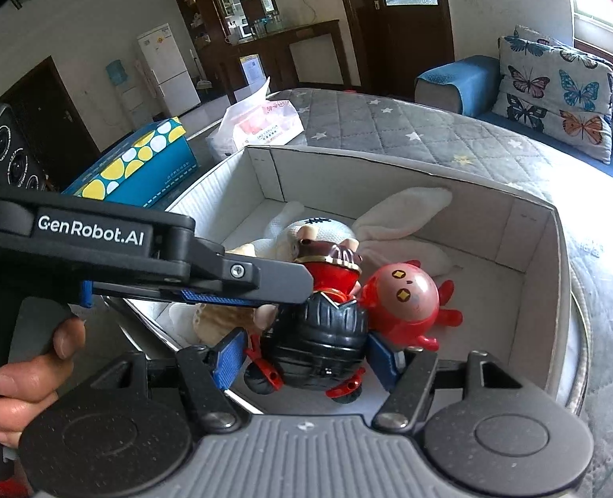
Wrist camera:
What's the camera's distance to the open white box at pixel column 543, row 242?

About 152 millimeters from the camera.

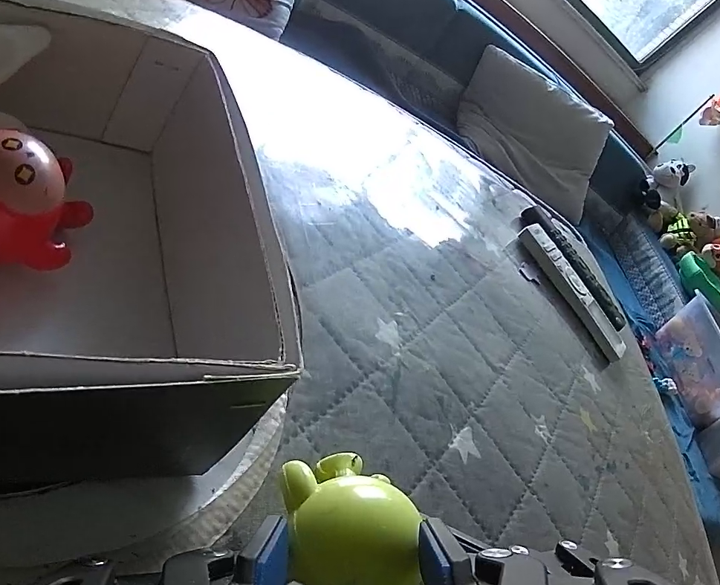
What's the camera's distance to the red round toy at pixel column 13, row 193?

About 154 millimeters from the camera.

